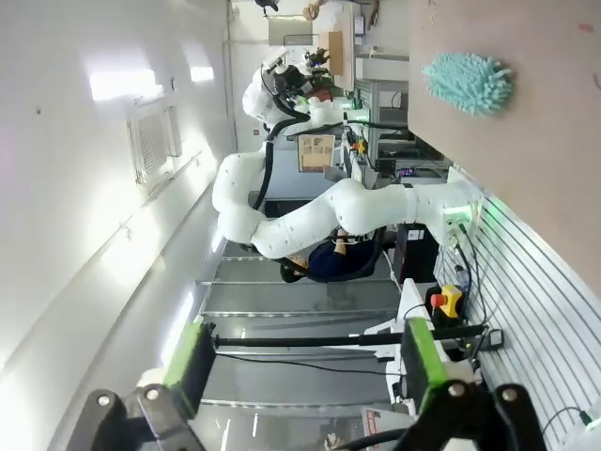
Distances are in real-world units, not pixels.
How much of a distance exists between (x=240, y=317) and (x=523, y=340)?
11.969 ft

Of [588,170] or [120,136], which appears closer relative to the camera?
[588,170]

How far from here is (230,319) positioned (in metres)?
3.939

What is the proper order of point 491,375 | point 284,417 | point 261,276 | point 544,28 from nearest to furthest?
point 544,28 → point 491,375 → point 284,417 → point 261,276

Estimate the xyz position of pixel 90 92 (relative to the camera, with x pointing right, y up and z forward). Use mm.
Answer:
(-1523, 1013, 1984)

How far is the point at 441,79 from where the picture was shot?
600mm

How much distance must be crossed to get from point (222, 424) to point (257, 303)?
5.161ft

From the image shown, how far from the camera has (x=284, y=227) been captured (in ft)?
2.959

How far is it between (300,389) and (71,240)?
8.418 feet

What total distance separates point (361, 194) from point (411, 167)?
1724 mm

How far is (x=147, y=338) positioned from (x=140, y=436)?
121.72 inches

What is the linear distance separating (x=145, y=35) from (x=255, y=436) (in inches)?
159.14

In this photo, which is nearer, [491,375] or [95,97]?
[491,375]

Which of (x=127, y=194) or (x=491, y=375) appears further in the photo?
(x=127, y=194)

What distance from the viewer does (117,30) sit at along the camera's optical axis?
7.248 ft

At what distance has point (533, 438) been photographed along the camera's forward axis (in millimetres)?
67

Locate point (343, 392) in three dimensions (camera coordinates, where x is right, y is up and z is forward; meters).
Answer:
(0.434, -1.634, 3.197)

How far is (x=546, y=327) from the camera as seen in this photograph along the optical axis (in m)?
0.537

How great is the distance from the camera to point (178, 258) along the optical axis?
351.4 cm

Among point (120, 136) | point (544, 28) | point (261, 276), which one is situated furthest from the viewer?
point (261, 276)

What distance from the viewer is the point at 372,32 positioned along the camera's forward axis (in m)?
4.968

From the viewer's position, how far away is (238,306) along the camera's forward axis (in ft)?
13.379

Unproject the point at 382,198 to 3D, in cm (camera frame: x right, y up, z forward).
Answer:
(21.7, 8.9, 88.1)
